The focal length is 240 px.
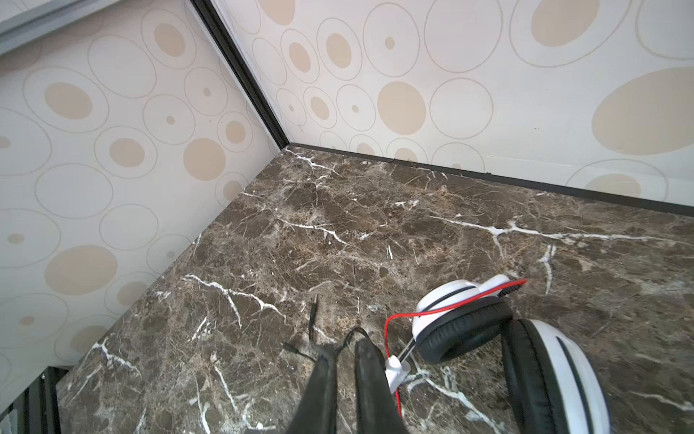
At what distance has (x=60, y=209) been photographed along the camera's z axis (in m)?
0.47

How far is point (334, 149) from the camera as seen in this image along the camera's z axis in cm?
69.0

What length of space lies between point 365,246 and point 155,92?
0.56 metres

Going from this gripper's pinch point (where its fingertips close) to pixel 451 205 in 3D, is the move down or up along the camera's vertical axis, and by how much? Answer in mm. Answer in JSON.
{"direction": "up", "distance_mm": 64}

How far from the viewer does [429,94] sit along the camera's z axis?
0.43 m

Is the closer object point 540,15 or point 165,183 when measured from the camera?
point 540,15

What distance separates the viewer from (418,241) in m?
0.40

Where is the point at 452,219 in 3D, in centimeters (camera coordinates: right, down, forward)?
(17.6, 0.9, 40.3)

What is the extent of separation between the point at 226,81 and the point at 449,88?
56.4 centimetres

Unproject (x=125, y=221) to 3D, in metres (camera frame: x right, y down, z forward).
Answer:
(-0.504, 0.016, 0.553)

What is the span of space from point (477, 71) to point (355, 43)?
0.705ft

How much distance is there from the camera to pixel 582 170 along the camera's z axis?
0.37 metres

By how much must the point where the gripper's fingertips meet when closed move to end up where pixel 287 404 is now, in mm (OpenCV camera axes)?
(-77, 184, 224)

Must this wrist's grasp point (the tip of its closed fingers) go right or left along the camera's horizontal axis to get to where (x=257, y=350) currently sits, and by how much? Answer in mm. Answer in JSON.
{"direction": "left", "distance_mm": 137}

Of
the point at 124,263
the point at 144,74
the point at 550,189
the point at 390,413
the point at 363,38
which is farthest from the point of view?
the point at 124,263

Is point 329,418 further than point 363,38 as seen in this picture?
No

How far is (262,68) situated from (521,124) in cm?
59.1

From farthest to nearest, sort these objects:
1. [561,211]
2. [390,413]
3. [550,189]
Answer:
1. [550,189]
2. [561,211]
3. [390,413]

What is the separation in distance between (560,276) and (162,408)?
1.942ft

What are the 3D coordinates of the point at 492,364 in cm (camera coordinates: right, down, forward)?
(16.5, 15.9, 27.4)

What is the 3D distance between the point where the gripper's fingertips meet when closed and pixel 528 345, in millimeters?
189

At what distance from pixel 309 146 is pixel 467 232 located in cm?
50.3

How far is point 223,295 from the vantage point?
47.0 cm

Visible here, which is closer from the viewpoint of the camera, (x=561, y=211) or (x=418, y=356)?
(x=418, y=356)

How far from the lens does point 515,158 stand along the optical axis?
41.9 centimetres

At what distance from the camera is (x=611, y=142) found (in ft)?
1.07

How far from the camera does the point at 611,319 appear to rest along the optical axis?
26.3cm
